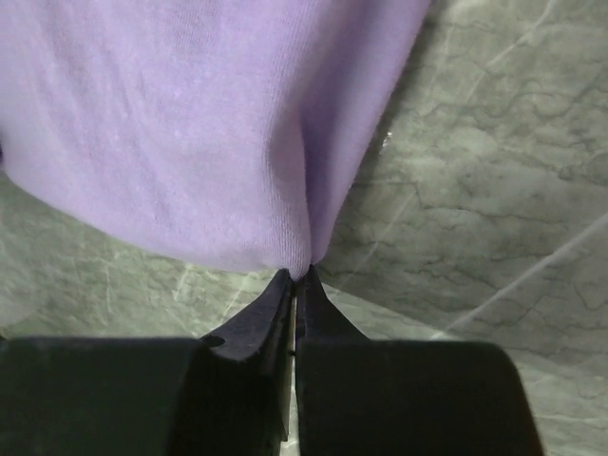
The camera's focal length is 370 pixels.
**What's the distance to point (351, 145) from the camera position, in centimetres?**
Around 10.9 cm.

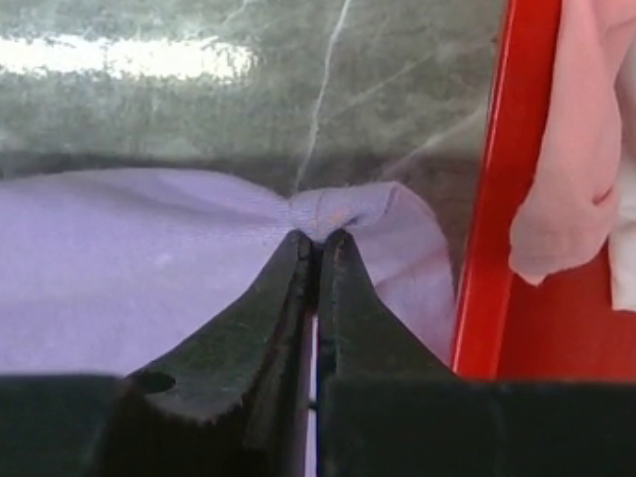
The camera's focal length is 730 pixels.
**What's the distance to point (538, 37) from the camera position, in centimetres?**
Around 19.4 cm.

